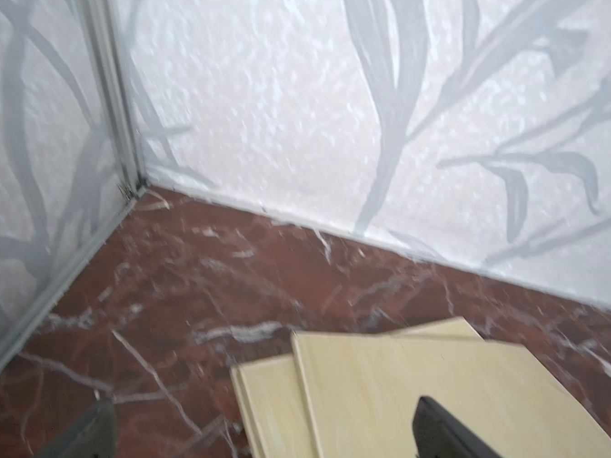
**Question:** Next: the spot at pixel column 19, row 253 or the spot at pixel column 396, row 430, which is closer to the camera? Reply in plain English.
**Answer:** That's the spot at pixel column 396, row 430.

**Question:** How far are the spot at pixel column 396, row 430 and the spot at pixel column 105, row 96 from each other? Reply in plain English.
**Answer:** Estimated: 49.6 cm.

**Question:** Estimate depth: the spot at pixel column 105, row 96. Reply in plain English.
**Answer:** 38.9 cm from the camera.

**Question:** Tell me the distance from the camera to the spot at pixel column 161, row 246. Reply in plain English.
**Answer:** 39.2 cm.

